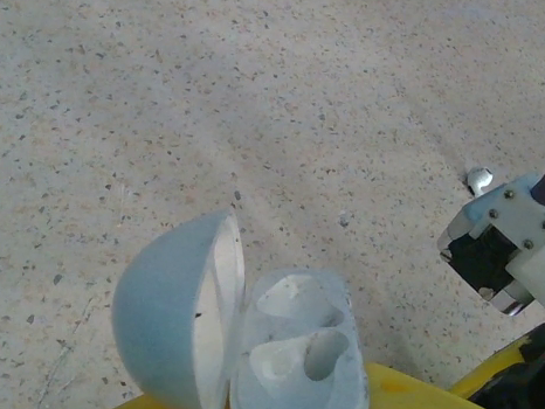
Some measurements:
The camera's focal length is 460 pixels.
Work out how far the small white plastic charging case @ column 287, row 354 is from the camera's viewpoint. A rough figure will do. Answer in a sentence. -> The photo places the small white plastic charging case @ column 287, row 354 at a depth of 70 millimetres.
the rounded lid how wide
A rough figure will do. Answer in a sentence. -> In reality, the rounded lid is 19 millimetres wide.
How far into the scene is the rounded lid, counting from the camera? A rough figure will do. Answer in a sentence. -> The depth of the rounded lid is 61 millimetres.
